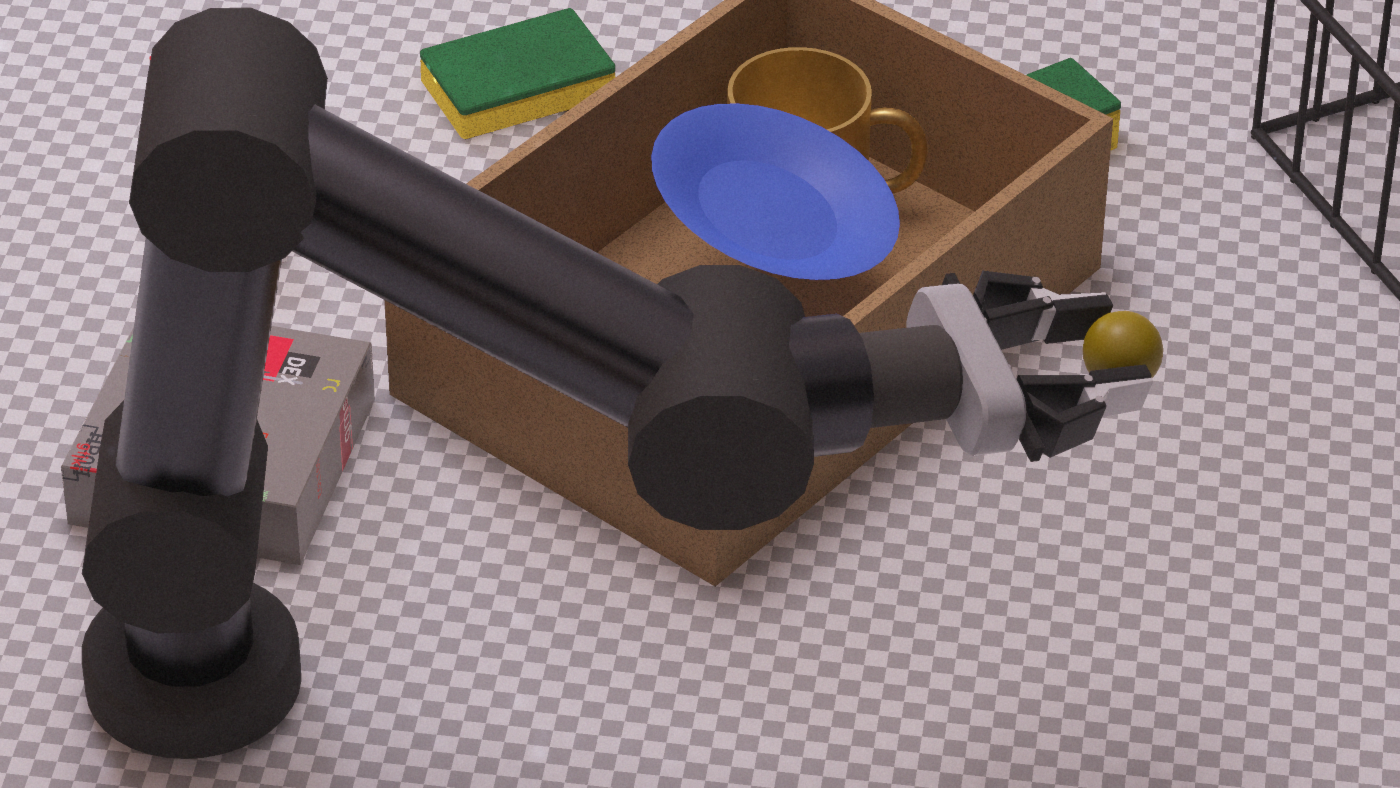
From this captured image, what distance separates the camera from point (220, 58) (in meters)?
2.231

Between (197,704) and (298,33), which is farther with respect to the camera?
(197,704)

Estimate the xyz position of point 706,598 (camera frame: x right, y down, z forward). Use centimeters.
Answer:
(0.4, 11.9, 257.4)

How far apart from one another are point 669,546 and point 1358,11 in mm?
713

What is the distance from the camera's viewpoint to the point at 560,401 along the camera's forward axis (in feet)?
8.489

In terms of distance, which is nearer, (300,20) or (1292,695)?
(1292,695)

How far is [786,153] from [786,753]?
428 mm

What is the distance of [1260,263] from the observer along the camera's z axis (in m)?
2.804

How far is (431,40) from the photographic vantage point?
297.3 cm

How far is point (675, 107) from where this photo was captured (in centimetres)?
280.0

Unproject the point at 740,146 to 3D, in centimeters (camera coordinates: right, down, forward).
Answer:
(2.5, -15.2, 272.0)

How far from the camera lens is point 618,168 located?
2779 millimetres

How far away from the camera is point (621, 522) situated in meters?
2.611

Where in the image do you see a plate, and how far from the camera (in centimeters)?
(775,191), 270.5 centimeters

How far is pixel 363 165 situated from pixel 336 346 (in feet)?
1.477

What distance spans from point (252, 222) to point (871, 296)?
49.1 centimetres

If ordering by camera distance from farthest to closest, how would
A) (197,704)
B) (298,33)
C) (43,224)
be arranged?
1. (43,224)
2. (197,704)
3. (298,33)

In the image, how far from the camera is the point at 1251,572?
2.593 meters
